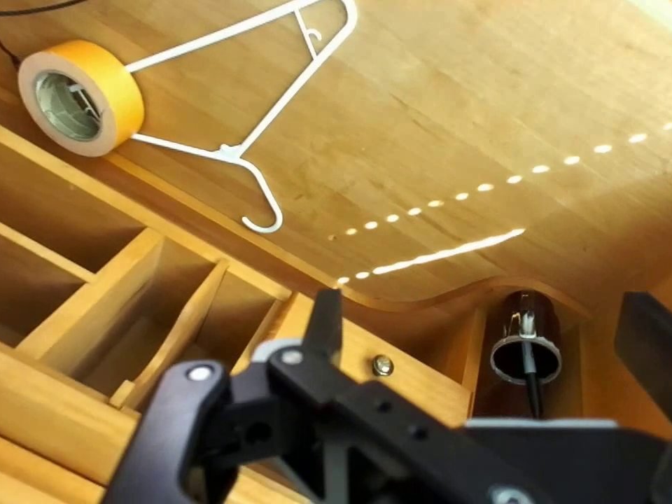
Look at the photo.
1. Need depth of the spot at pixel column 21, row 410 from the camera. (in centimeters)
32.0
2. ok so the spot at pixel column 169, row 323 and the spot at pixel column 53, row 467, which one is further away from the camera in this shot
spot at pixel column 169, row 323
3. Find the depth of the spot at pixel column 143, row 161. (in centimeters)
67.9
